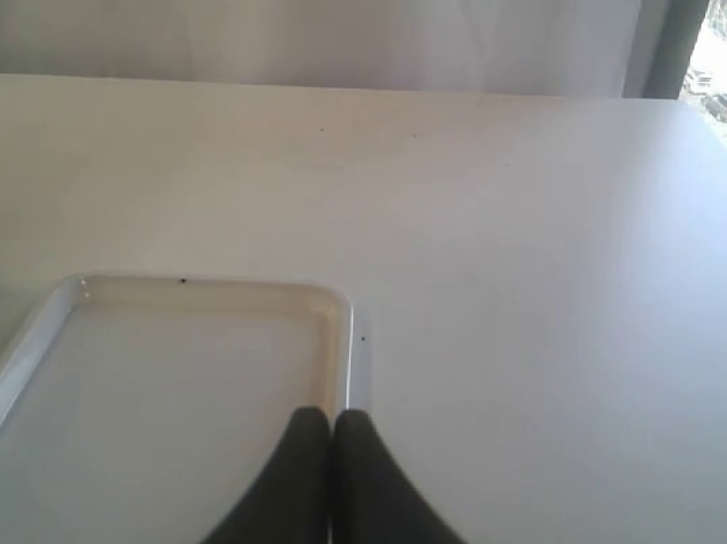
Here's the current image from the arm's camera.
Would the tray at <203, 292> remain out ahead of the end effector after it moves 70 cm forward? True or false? false
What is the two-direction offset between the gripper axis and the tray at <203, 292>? Move the gripper 7.1 cm to the left and 6.7 cm down.
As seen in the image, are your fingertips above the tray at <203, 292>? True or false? False.
